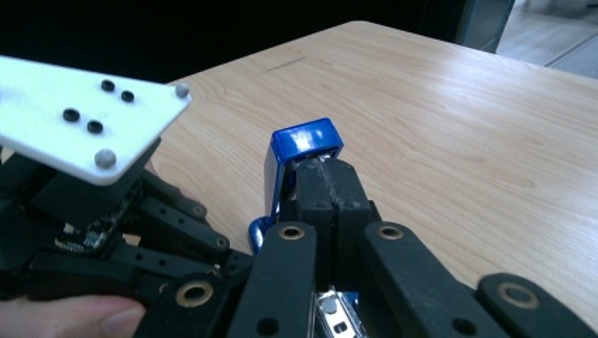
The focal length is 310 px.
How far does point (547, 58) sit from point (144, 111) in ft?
8.058

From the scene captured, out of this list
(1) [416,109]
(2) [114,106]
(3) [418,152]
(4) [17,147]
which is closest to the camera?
(4) [17,147]

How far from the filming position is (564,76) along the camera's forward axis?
1.272 ft

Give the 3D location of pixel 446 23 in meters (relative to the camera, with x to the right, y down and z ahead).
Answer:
(0.606, -0.596, 1.247)

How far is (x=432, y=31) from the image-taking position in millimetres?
1268

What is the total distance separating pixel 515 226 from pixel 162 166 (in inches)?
11.84

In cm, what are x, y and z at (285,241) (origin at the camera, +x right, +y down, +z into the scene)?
(-0.3, 1.6, 6.7)

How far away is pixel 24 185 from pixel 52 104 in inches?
1.20

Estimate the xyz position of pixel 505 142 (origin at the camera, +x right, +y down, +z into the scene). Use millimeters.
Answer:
(200, -25, 294)

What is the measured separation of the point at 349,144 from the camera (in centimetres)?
30.5

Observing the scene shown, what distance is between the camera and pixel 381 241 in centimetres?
6.8

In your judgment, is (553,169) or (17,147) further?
(553,169)

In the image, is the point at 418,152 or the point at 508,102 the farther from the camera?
the point at 508,102

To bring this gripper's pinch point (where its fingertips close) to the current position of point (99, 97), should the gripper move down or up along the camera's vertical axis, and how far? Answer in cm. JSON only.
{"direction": "up", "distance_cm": 3.0}

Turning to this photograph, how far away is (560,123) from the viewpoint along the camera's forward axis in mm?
313

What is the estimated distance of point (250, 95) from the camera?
1.293 ft

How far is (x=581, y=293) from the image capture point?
183 mm

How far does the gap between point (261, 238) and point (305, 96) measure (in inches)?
8.79

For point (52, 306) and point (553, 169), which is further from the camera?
point (553, 169)

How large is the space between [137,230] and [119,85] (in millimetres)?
73

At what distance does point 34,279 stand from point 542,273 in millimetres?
263

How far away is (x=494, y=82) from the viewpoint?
0.387 meters

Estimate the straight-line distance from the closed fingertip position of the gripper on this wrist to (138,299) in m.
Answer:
0.085

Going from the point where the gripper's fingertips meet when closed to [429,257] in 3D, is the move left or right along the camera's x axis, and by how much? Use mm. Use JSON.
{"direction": "right", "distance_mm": 18}

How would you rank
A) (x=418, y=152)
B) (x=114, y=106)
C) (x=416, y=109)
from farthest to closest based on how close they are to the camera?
(x=416, y=109) → (x=418, y=152) → (x=114, y=106)

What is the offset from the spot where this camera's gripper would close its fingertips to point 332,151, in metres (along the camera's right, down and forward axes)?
(0.005, -0.014, 0.012)

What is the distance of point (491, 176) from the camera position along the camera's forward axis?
0.855 feet
